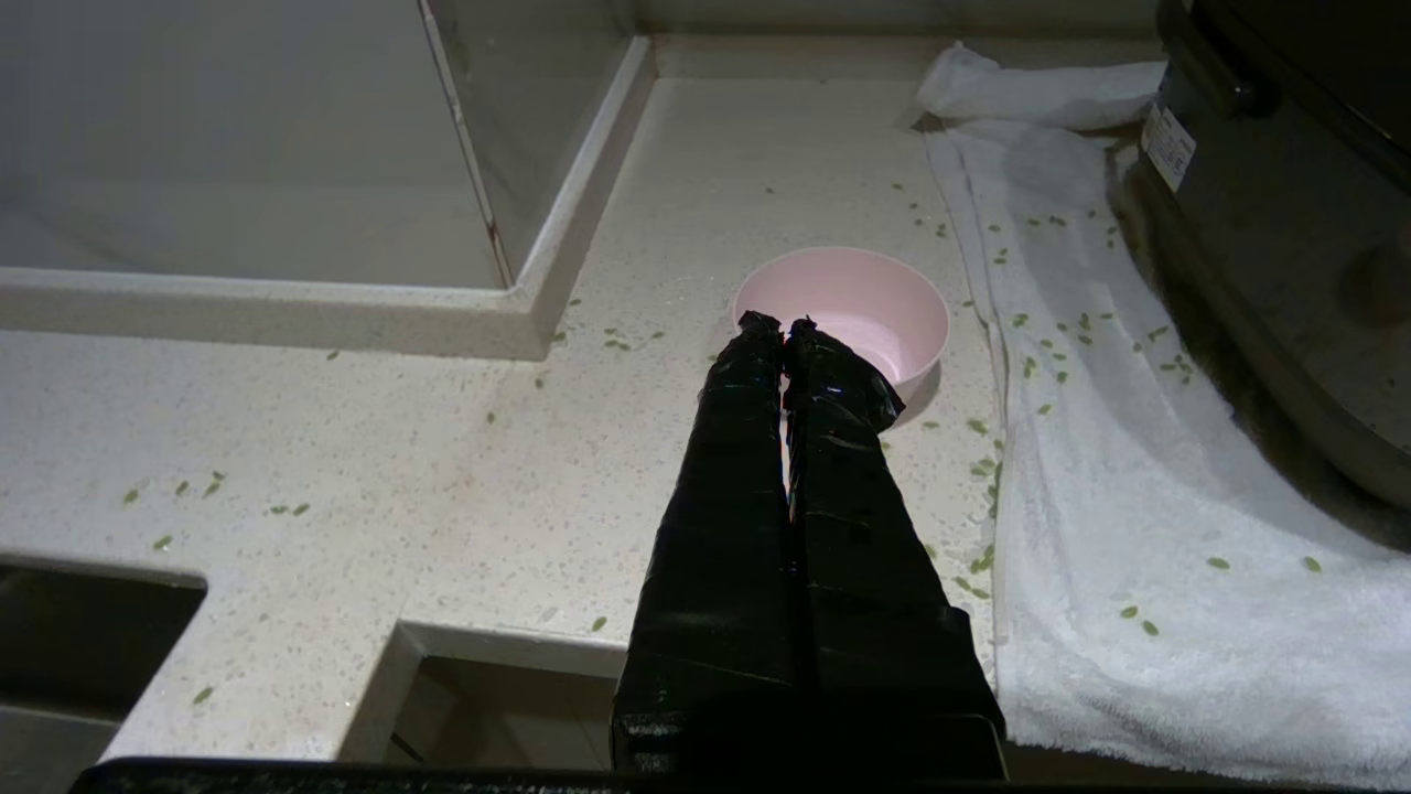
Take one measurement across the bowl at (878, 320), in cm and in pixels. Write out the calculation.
Real size ≈ 10.5 cm
Opposite edges: (761, 266), (942, 350)
Size in pixels = √((942 - 761)² + (350 - 266)²) = 200 px
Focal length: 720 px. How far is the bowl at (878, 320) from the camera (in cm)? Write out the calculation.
Distance = focal length · real size / size in pixels = 720 · 10.5 / 200 = 37.8 cm
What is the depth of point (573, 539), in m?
0.325
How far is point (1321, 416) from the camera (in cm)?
31.3
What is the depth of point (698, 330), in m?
0.409
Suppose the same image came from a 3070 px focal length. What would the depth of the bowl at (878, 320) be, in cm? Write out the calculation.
Distance = focal length · real size / size in pixels = 3070 · 10.5 / 200 = 161.2 cm
